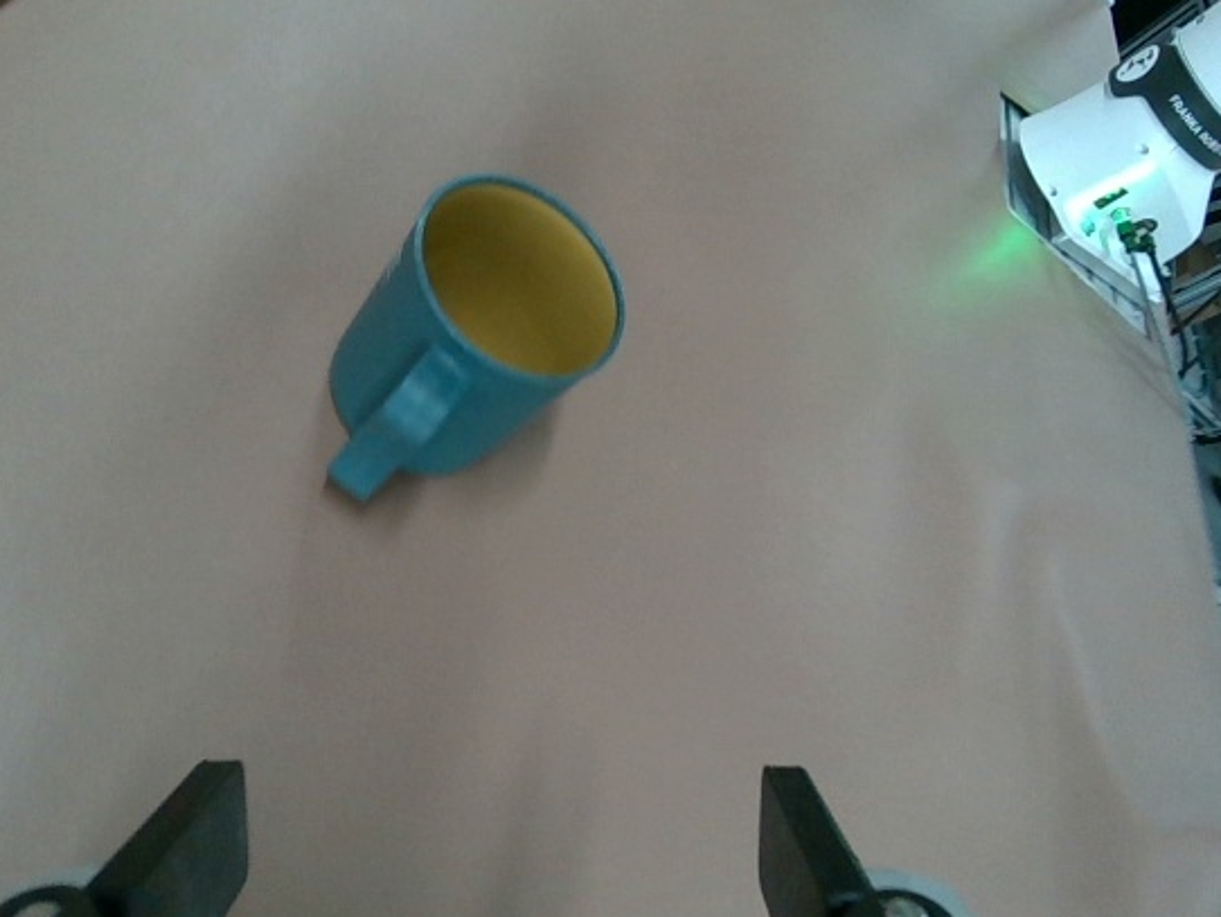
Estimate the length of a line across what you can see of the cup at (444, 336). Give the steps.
Physical size ≈ 11.7 cm
Edges: (341, 417), (586, 226)
Apparent size = sqrt((586 - 341)^2 + (417 - 226)^2) = 311 px
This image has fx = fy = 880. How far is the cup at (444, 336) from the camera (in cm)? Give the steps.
Distance from the camera = focal length * physical size / apparent size = 880 * 11.7 / 311 = 33.1 cm
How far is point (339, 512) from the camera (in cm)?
33.1
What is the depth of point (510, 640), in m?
0.349
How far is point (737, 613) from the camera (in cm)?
42.1
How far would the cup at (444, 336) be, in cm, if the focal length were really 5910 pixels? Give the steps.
Distance from the camera = focal length * physical size / apparent size = 5910 * 11.7 / 311 = 222.3 cm
